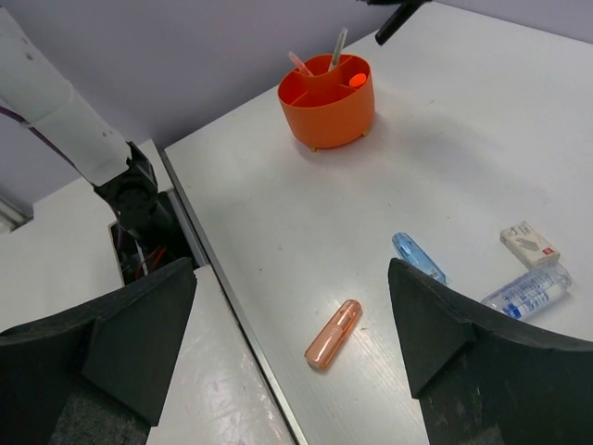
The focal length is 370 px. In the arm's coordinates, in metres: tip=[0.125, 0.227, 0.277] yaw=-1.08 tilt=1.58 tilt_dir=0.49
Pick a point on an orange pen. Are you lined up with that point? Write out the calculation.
Orange pen: pixel (320, 354)
Where the gripper would land if it went straight down: (377, 416)
Gap right in the image ≈ -0.051 m
Gap up in the image ≈ 0.059 m
Image right, in the arm's axes = (cos(yaw), sin(yaw)) = (cos(-1.08), sin(-1.08)) = (0.471, -0.882)
Image up, in the arm's axes = (-sin(yaw), cos(yaw)) = (0.882, 0.471)
Move = gap right × image right + gap up × image up = -0.051 × (0.471, -0.882) + 0.059 × (0.882, 0.471) = (0.028, 0.073) m
Goal = tip + move = (0.125, 0.227) + (0.028, 0.073) = (0.153, 0.300) m
Length of the move = √(0.028² + 0.073²) = 0.078 m
Lined up (within 0.02 m)? 0.078 ≥ 0.02, so no
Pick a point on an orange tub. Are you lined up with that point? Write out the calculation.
Orange tub: pixel (328, 113)
Where the gripper would land if it went straight down: (377, 416)
Gap right in the image ≈ -0.014 m
Gap up in the image ≈ 0.378 m
Image right, in the arm's axes = (cos(yaw), sin(yaw)) = (cos(-1.08), sin(-1.08)) = (0.471, -0.882)
Image up, in the arm's axes = (-sin(yaw), cos(yaw)) = (0.882, 0.471)
Move = gap right × image right + gap up × image up = -0.014 × (0.471, -0.882) + 0.378 × (0.882, 0.471) = (0.327, 0.190) m
Goal = tip + move = (0.125, 0.227) + (0.327, 0.190) = (0.452, 0.417) m
Length of the move = √(0.327² + 0.190²) = 0.378 m
Lined up (within 0.02 m)? 0.378 ≥ 0.02, so no
